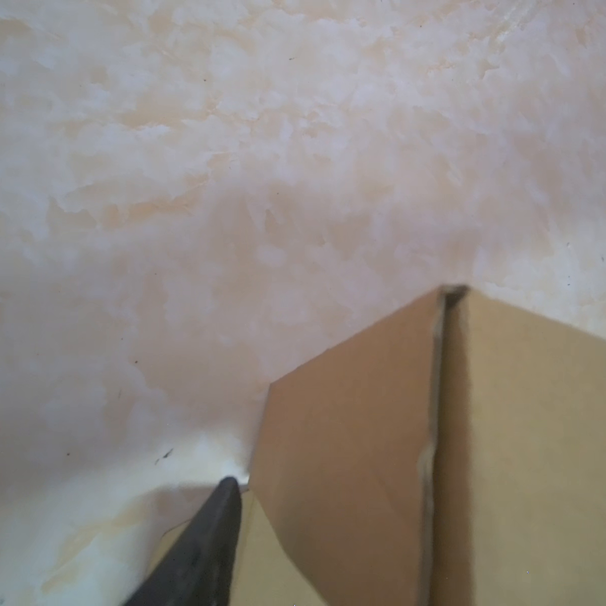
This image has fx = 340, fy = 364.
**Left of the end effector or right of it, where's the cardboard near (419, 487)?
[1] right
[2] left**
[1] right

